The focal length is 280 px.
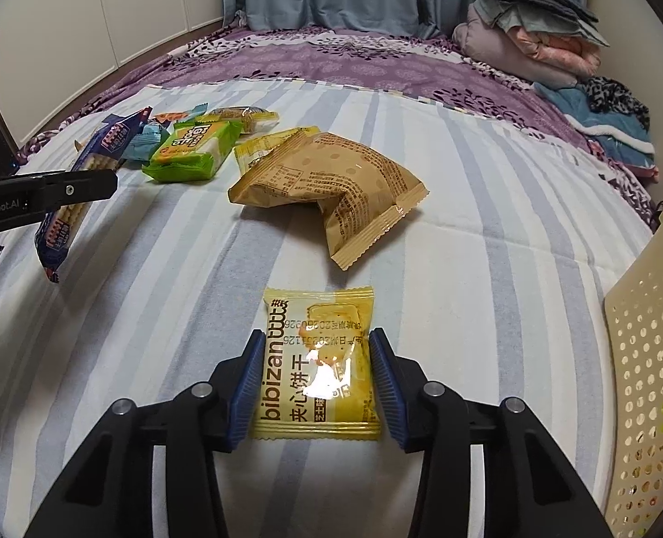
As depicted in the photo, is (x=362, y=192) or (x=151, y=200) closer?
(x=362, y=192)

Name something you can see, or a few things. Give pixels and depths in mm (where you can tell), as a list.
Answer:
- perforated basket (643, 374)
- bed (479, 256): 160 mm
- yellow biscuit packet (319, 365): 111 mm

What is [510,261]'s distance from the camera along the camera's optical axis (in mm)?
159

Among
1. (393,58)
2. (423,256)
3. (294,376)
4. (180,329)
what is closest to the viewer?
(294,376)

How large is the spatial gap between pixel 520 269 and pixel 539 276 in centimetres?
1.7

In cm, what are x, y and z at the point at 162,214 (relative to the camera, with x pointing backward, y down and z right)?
(-17.8, -4.0, -12.5)

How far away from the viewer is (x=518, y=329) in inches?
5.16

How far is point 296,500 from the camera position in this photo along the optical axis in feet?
0.279

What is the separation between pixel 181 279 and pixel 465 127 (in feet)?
1.148

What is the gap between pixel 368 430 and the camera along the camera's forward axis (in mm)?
102

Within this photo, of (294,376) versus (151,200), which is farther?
(151,200)

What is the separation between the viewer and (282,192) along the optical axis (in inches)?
5.79

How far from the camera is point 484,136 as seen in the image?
0.941 feet

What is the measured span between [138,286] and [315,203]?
0.417ft

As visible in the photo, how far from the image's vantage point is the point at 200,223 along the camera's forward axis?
6.78 inches

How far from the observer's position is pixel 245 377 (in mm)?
84

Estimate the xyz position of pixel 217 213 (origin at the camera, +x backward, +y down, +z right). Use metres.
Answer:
(-0.177, -0.038, -0.077)

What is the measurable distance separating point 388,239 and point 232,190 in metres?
0.099
